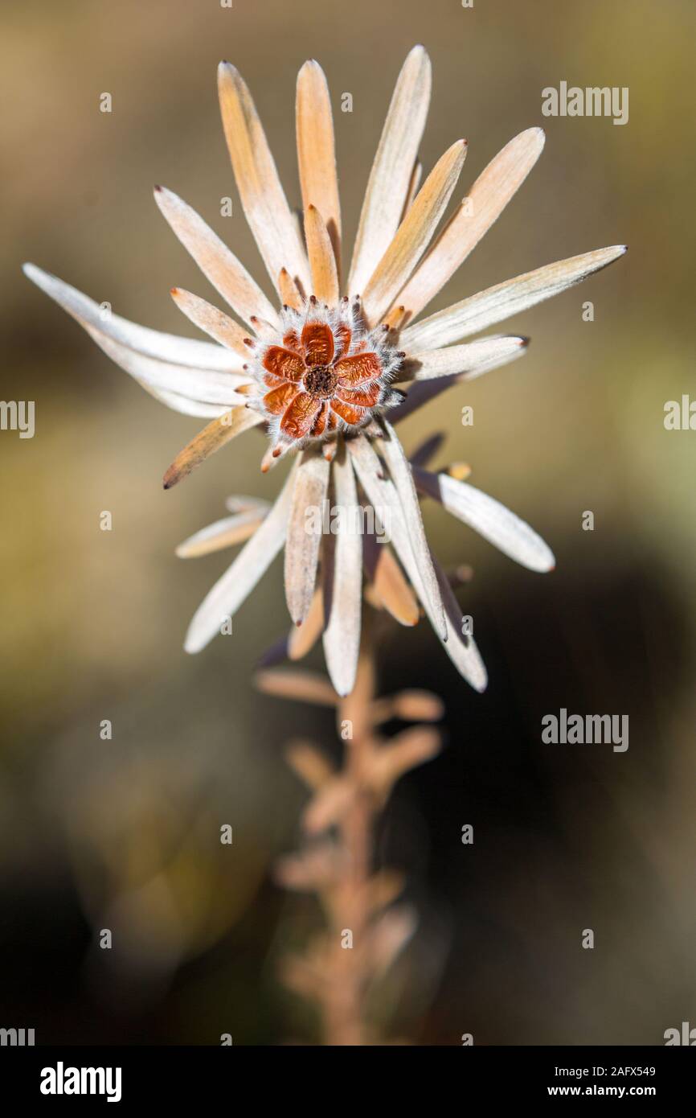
Edge to edge, how wide is the dried flower head in cm? Round it.
Roughly 5 cm.
The elongated white petal seen at (407, 556) — depth in cm? Round it.
Roughly 10 cm.
For the log: distance between the dried flower head seen at (338, 360) and the elongated white petal seen at (407, 556) in cm? Round it.
Roughly 2 cm.
Give me the depth of the dried flower head. Answer in cm. Round it.
Roughly 10 cm.
